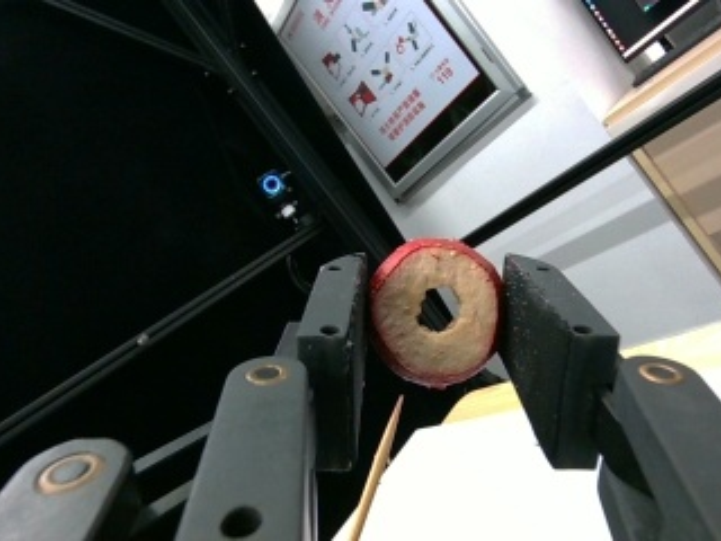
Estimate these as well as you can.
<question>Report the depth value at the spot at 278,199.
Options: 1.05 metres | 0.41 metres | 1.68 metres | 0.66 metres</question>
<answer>1.68 metres</answer>
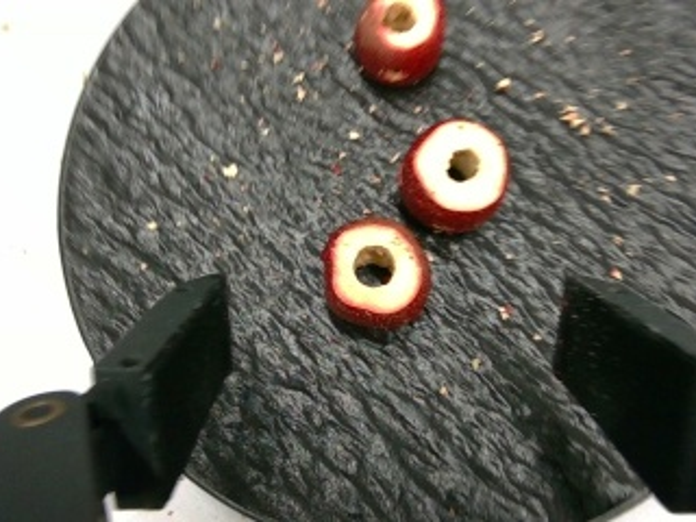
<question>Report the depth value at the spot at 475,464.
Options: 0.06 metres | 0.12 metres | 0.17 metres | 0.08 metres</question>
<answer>0.12 metres</answer>
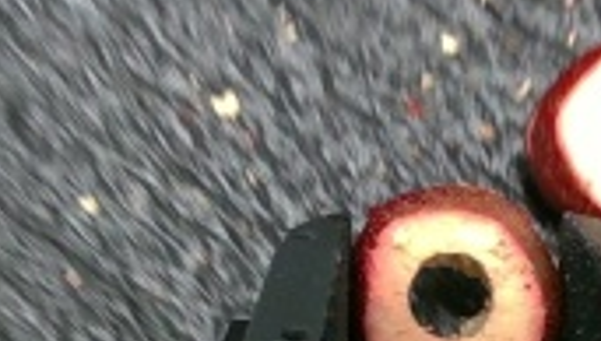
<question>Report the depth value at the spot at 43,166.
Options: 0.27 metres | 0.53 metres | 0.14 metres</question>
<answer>0.14 metres</answer>
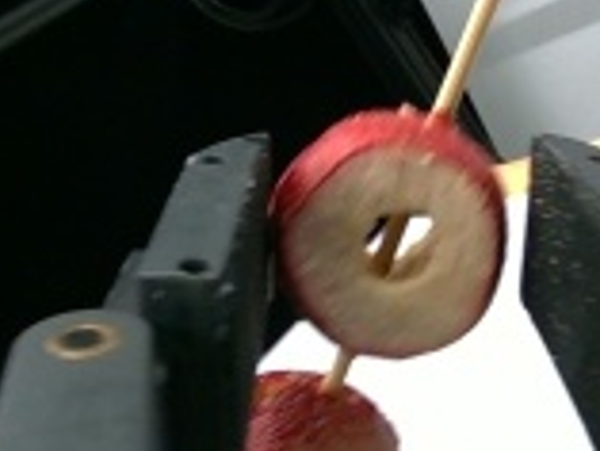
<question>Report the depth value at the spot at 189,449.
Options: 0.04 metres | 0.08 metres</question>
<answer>0.08 metres</answer>
